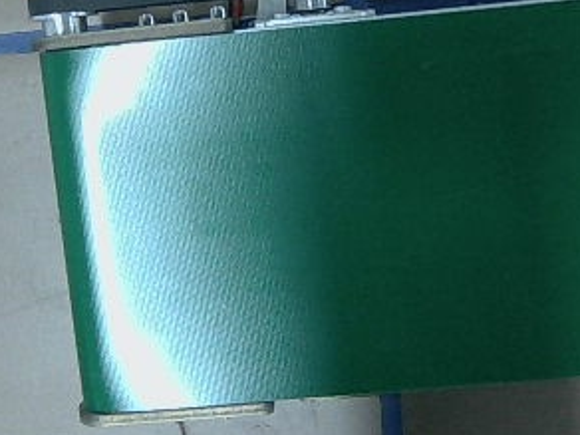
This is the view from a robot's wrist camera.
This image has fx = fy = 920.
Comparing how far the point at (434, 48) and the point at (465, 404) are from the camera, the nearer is the point at (434, 48).
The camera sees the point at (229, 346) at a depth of 37.6 centimetres.
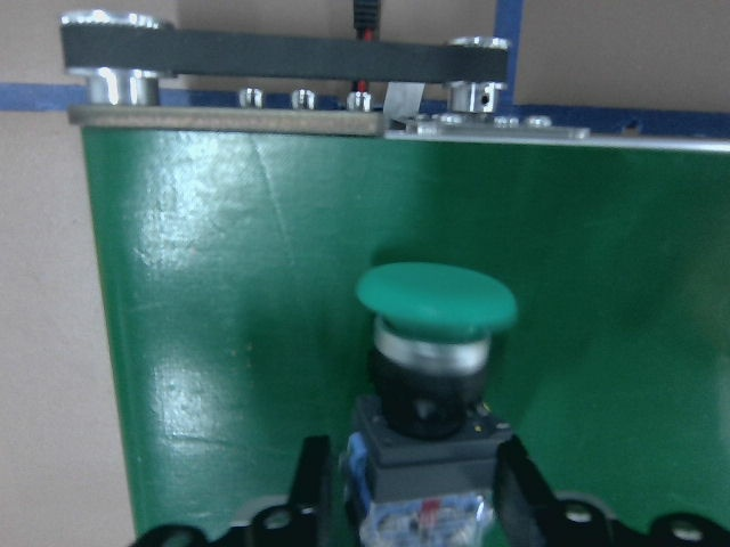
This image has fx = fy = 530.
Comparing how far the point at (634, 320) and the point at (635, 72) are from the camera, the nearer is the point at (634, 320).
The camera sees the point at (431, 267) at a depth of 14.7 centimetres.
